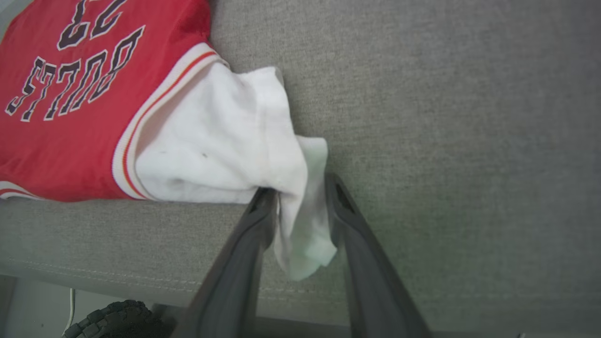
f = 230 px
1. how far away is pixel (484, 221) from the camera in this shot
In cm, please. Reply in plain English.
Pixel (484, 221) lies at roughly 10.3 cm from the camera.
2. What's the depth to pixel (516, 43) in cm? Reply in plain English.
Pixel (516, 43) is at a depth of 10.8 cm.
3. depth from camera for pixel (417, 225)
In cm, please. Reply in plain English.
The distance between the lens and pixel (417, 225) is 10.7 cm.
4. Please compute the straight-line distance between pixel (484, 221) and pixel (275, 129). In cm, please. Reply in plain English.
The estimated distance from pixel (275, 129) to pixel (484, 221) is 10.5 cm.
